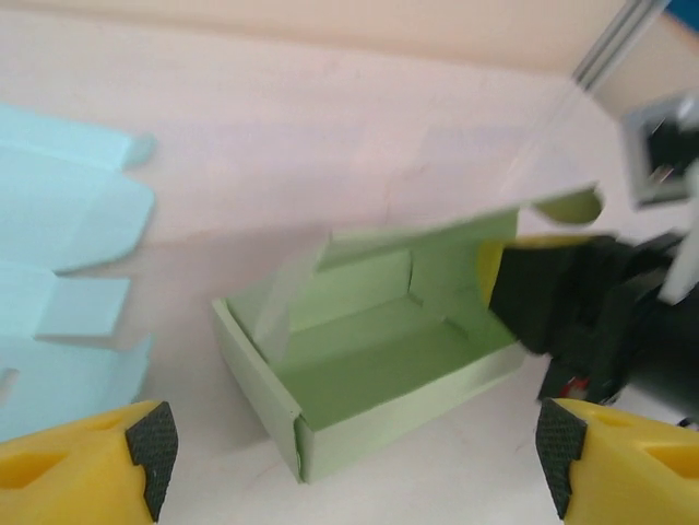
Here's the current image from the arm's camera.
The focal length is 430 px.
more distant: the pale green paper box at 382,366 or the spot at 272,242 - The spot at 272,242
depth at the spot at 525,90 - 64 cm
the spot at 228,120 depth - 39 cm
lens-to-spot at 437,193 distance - 42 cm
